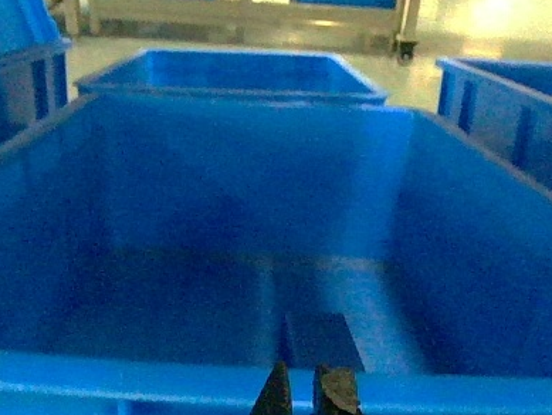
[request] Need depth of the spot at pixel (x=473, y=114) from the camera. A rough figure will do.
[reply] I'd estimate 83 cm.
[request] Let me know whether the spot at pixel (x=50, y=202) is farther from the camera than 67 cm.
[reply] no
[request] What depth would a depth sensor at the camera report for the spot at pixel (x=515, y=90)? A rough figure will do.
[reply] Around 68 cm.
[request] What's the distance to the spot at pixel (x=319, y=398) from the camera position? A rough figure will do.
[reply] I'd say 9 cm.
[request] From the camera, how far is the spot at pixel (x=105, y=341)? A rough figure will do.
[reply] It's roughly 43 cm from the lens.
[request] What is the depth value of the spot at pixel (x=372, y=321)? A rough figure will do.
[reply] The camera is 48 cm from the spot at pixel (x=372, y=321).
